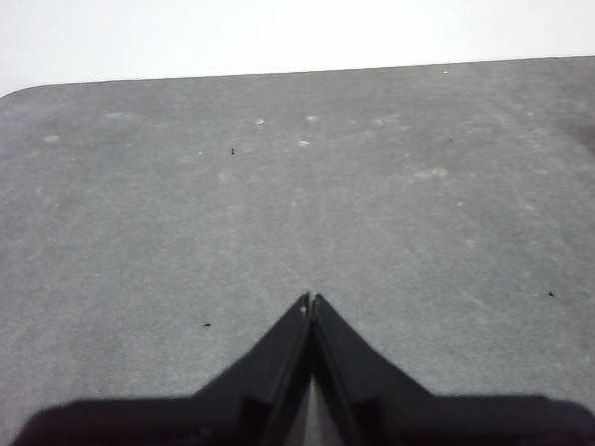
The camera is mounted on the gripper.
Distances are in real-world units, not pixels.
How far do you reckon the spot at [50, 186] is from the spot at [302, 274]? 27.2 centimetres
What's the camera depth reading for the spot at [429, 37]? 69.2 centimetres
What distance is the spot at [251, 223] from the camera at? 36.9 centimetres
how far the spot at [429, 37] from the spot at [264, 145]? 37.1 centimetres
